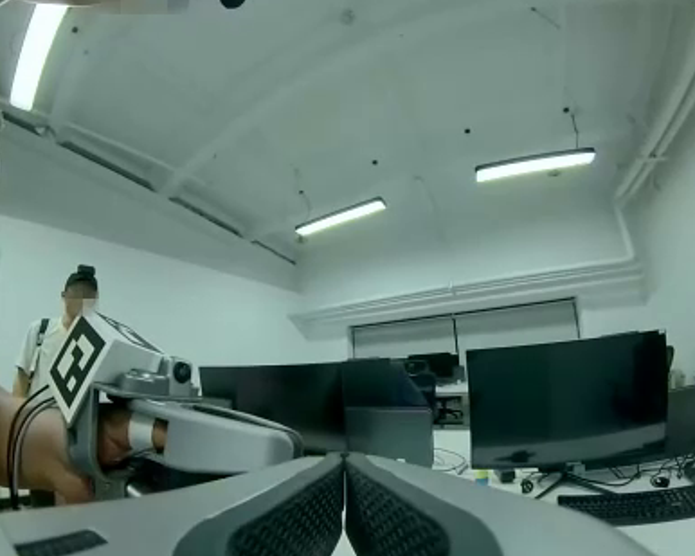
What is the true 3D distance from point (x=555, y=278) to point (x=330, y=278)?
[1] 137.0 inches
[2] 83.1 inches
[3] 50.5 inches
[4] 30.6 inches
1
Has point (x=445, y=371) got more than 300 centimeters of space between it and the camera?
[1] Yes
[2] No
1
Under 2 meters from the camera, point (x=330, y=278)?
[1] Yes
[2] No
2
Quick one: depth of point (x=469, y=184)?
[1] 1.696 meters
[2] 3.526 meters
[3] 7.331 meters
2
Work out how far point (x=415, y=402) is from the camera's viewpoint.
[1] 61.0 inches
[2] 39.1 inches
1
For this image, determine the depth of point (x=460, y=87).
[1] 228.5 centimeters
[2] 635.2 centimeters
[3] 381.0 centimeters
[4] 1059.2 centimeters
1
